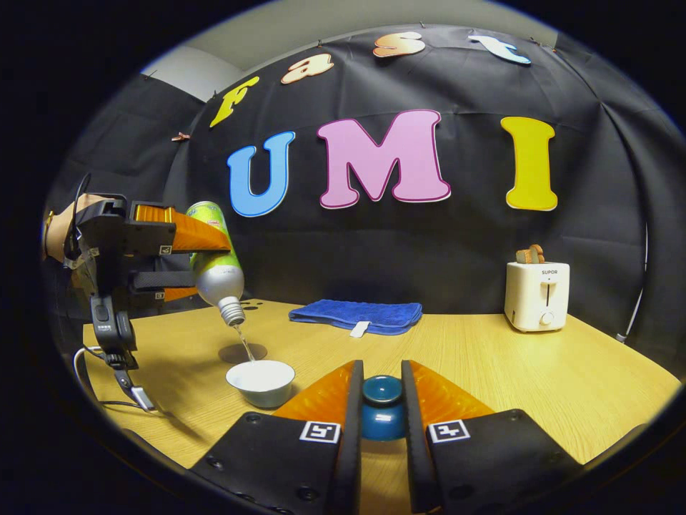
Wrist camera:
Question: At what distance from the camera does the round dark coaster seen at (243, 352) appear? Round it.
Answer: 15 in from the camera.

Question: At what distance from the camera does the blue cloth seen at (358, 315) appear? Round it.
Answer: 23 in from the camera.

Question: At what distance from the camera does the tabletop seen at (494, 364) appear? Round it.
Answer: 10 in from the camera.

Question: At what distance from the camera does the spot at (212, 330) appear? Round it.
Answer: 20 in from the camera.

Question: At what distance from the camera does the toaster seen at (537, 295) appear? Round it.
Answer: 12 in from the camera.

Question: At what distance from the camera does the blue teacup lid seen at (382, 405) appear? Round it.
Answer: 4 in from the camera.

